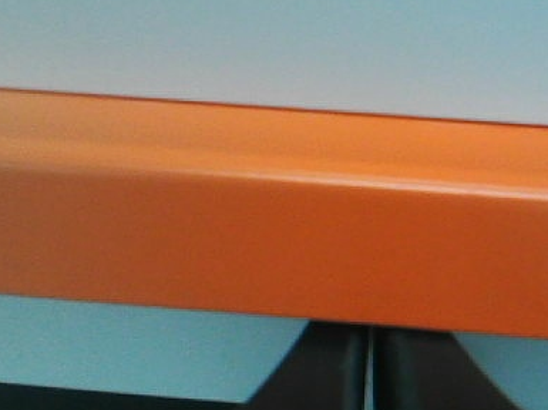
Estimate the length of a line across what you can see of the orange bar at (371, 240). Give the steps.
True size ≈ 3.0 cm
Edge pixels: (366, 320), (380, 117)
Size in the image = √((380 - 366)² + (320 - 117)²) = 203 px
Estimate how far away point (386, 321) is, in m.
0.093
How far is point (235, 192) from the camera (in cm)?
8.9
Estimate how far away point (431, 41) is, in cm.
10.0
